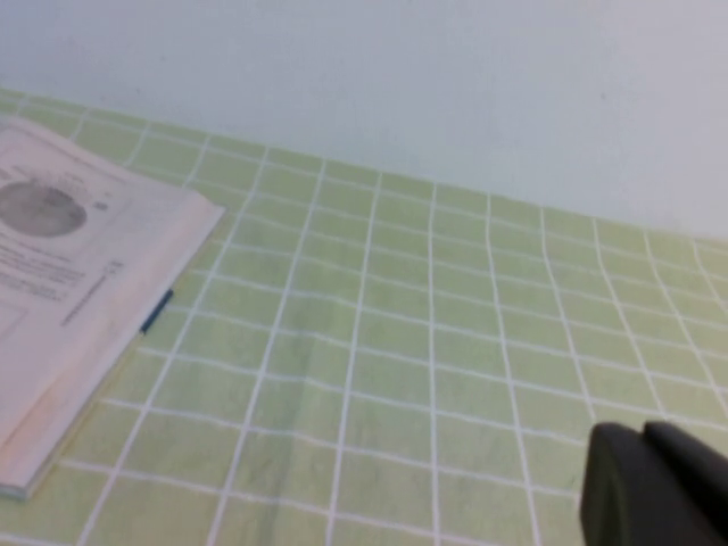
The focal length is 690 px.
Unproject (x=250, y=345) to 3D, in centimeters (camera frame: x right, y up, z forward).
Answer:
(-6.4, -3.3, 39.6)

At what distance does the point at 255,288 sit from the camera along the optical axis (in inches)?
17.41

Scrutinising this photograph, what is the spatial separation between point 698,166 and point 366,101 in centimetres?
30.2

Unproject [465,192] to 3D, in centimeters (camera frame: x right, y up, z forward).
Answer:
(9.5, 8.7, 62.7)

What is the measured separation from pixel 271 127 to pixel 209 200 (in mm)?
120

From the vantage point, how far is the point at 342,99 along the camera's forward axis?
587 millimetres

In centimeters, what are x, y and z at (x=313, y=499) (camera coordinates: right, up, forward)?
(-2.2, -9.8, 31.9)

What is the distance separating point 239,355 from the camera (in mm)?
388

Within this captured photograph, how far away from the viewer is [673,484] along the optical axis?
93mm

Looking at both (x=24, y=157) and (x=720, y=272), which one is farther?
(x=720, y=272)

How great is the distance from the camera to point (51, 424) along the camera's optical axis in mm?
315

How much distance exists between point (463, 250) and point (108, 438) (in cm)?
31.6

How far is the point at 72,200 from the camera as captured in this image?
0.452 metres

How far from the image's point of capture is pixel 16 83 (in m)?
0.580

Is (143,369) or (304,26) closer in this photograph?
(143,369)

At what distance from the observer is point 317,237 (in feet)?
1.682

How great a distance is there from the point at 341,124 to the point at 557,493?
1.202 ft

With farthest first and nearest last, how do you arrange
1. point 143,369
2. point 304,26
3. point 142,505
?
point 304,26
point 143,369
point 142,505

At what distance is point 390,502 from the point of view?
330 mm

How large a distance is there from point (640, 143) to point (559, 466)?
0.350 metres

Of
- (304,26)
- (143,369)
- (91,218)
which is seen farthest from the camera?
(304,26)

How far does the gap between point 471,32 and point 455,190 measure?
0.137 metres

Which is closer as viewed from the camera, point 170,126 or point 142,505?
point 142,505
